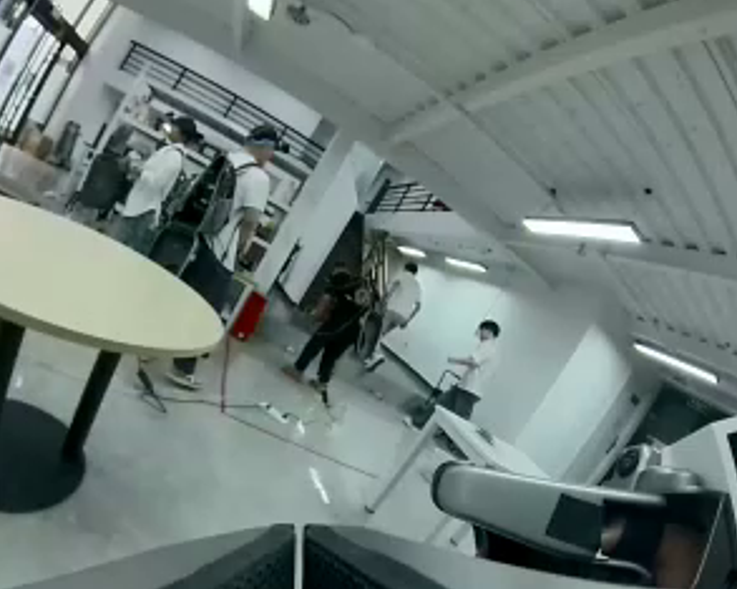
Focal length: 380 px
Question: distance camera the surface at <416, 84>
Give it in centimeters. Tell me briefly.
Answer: The surface at <416, 84> sits 334.1 centimeters from the camera.

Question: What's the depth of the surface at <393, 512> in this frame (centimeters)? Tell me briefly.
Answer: Relative to the camera, the surface at <393, 512> sits at a depth of 229.0 centimeters.

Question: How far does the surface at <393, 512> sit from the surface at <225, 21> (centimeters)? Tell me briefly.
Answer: The Euclidean distance from the surface at <225, 21> to the surface at <393, 512> measures 500.7 centimeters.

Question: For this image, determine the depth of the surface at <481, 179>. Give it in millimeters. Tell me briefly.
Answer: The surface at <481, 179> appears at a camera distance of 4488 millimeters.

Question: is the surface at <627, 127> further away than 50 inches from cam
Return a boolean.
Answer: true

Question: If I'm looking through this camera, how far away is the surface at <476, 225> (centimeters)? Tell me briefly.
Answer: In camera coordinates, the surface at <476, 225> has a depth of 512.5 centimeters.

